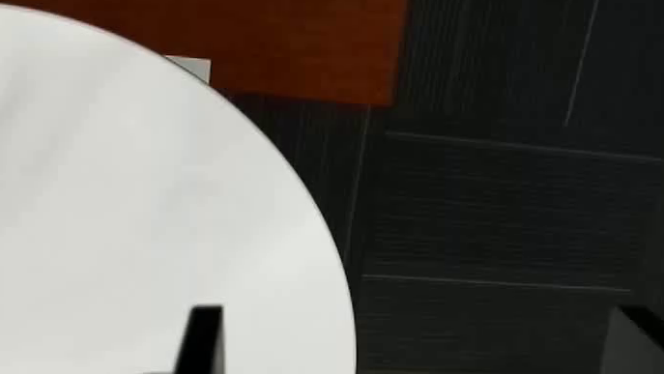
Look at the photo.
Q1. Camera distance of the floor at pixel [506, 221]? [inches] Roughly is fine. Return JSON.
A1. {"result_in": 74}

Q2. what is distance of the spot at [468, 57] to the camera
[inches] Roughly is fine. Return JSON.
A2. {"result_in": 69}

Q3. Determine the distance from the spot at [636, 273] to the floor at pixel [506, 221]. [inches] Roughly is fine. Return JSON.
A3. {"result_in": 17}

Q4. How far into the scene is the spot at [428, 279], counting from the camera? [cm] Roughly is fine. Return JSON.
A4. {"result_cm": 186}

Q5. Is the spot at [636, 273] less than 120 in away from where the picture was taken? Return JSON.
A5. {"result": true}

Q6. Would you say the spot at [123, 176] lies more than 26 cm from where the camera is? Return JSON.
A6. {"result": true}

